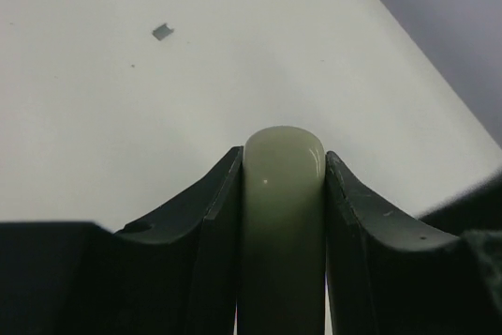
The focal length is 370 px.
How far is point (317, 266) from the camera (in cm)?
10.7
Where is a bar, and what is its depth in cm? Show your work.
Pixel: (284, 244)
Edge pixels: (242, 231), (324, 233)
Apparent size = √((324 − 242)² + (233 − 231)²) = 82 px
Actual size ≈ 2.5 cm
Depth = focal length × actual size / apparent size = 370 × 2.5 / 82 = 11.3 cm
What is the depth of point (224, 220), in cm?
9.4
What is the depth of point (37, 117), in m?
0.362
